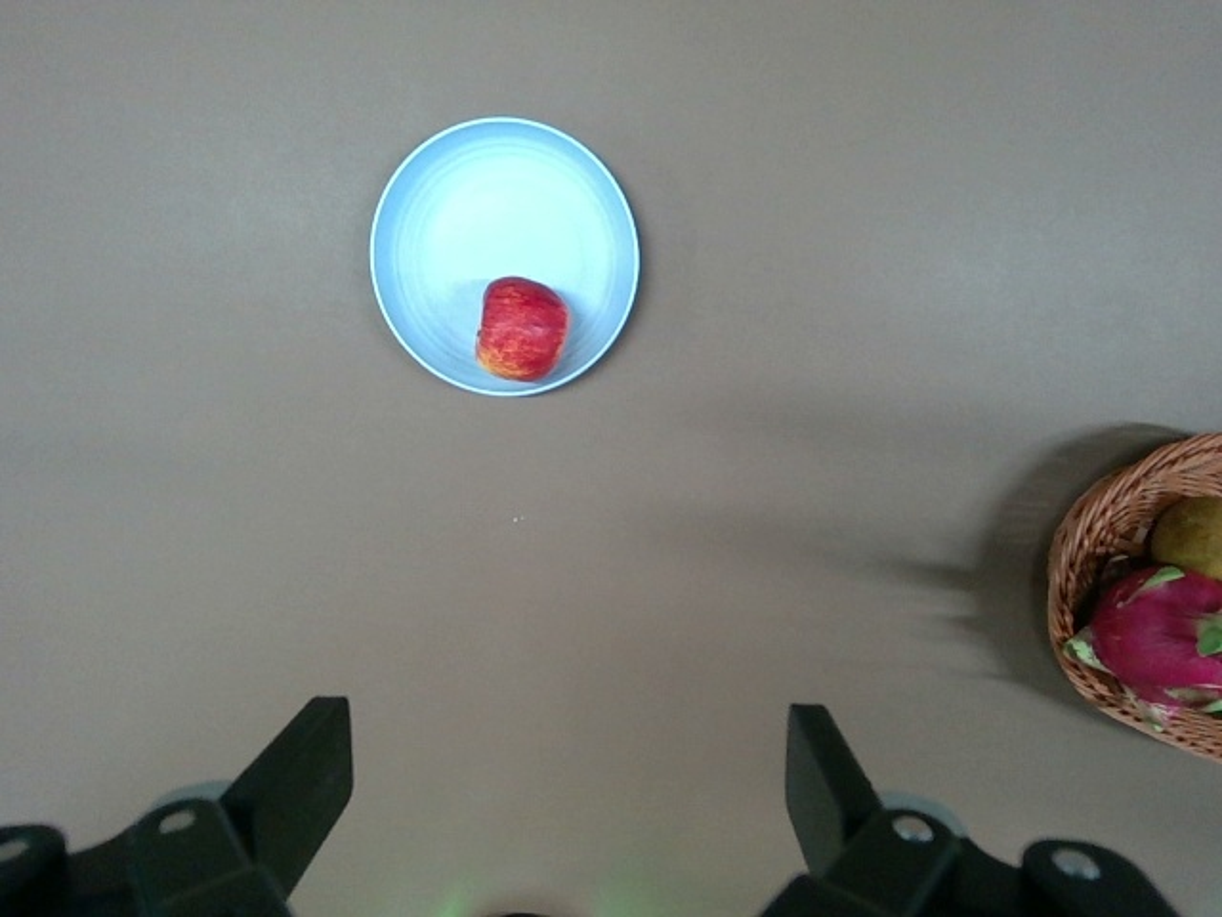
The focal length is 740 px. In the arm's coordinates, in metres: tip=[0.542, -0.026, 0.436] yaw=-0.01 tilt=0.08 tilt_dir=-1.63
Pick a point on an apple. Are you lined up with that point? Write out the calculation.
Apple: pixel (524, 325)
Going straight down, the gripper lands at: (606, 451)
Error right in the image ~ -0.052 m
Error up in the image ~ 0.099 m
Image right, in the arm's axes = (cos(yaw), sin(yaw)) = (cos(-0.01), sin(-0.01)) = (1.000, -0.010)
Image up, in the arm's axes = (-sin(yaw), cos(yaw)) = (0.010, 1.000)
Move = error right * image right + error up * image up = -0.052 * (1.000, -0.010) + 0.099 * (0.010, 1.000) = (-0.051, 0.100) m
New position = tip + move = (0.542, -0.026) + (-0.051, 0.100) = (0.491, 0.074) m
Length of the move = sqrt((-0.051)**2 + 0.100**2) = 0.112 m
Lined up (within 0.02 m)? 0.112 >= 0.02, so no
